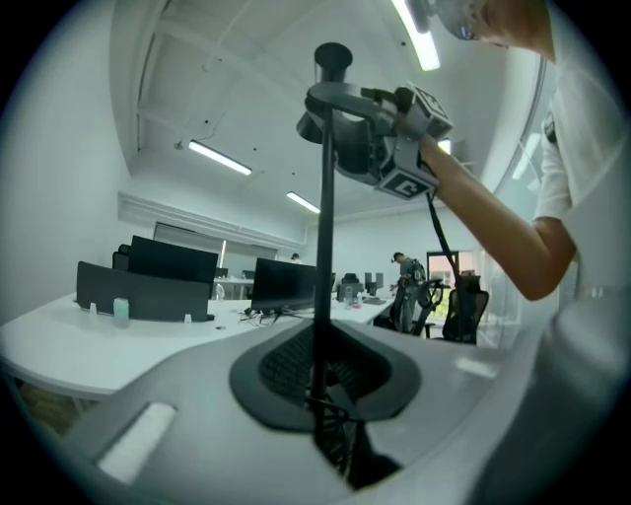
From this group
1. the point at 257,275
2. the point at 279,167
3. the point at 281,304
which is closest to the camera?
the point at 257,275

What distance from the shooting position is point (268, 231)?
4.545 meters

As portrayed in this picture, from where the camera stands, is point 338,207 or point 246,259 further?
point 338,207

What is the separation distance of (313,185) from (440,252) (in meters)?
3.662

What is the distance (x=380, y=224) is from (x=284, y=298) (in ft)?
12.184

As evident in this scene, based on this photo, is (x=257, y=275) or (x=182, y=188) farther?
(x=182, y=188)

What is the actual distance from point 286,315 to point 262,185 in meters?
3.602

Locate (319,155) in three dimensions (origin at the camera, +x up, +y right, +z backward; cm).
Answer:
(198.3, 6.8, -279.9)

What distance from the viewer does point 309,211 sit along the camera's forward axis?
5138mm

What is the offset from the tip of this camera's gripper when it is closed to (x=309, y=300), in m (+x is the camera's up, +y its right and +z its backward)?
(-0.431, -0.081, -1.272)

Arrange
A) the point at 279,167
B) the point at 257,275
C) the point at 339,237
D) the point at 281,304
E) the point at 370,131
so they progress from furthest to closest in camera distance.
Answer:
the point at 339,237 > the point at 279,167 > the point at 281,304 > the point at 257,275 > the point at 370,131

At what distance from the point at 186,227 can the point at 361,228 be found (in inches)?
184.03

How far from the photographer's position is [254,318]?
1.053 m

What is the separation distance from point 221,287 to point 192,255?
68.7cm

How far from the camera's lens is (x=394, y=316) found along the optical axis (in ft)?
5.855

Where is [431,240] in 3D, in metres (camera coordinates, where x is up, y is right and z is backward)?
(0.245, 2.854, -3.163)

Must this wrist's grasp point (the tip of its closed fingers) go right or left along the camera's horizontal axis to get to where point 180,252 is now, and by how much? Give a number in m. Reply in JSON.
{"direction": "left", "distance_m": 0.946}

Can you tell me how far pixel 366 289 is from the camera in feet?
9.821

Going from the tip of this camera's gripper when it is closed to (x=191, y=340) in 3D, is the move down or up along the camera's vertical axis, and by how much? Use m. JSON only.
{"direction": "down", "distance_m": 0.389}

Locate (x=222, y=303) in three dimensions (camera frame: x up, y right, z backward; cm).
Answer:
(-53.8, -95.0, -130.3)

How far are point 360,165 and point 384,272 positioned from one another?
399.2 cm

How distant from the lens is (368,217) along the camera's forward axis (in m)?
4.270

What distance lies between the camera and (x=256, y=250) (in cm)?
448.5

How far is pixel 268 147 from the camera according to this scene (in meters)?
2.558

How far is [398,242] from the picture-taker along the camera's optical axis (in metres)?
3.632

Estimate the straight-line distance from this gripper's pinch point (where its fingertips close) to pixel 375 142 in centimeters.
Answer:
21.8

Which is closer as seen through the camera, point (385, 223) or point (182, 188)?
point (182, 188)
